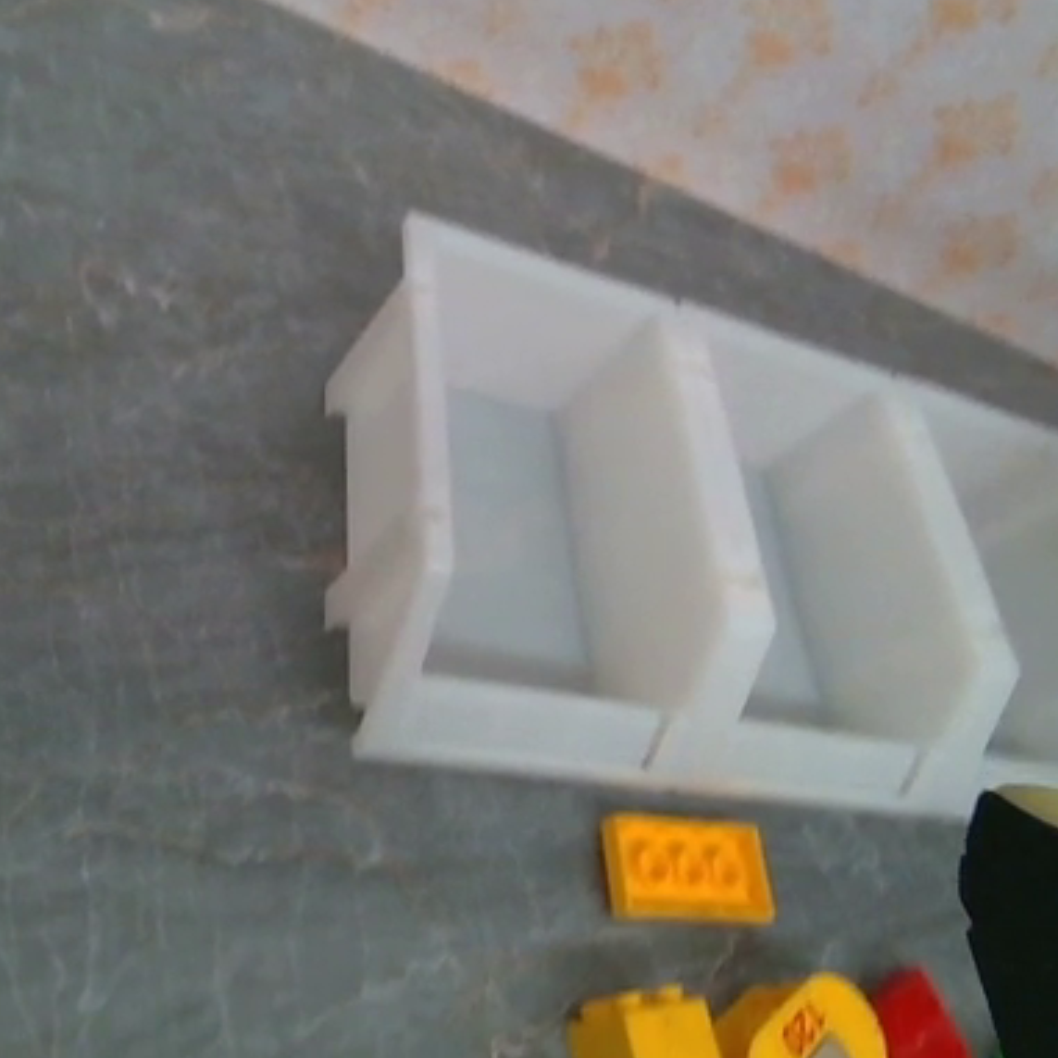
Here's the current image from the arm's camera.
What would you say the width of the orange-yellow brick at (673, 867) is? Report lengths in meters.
0.032 m.
